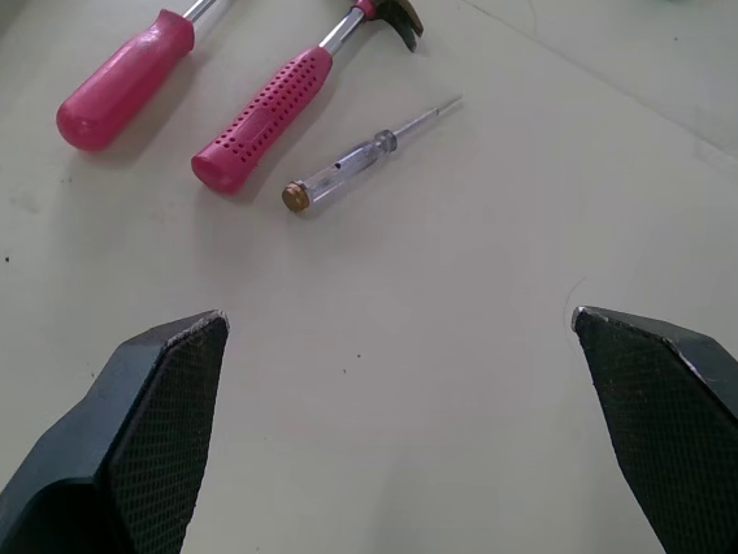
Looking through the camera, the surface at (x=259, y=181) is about twenty-three centimetres away.
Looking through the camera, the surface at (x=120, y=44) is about twenty-four centimetres away.
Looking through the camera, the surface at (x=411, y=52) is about thirty centimetres away.
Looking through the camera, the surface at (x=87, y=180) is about twenty-one centimetres away.
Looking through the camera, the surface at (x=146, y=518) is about six centimetres away.
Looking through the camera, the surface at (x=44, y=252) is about nineteen centimetres away.
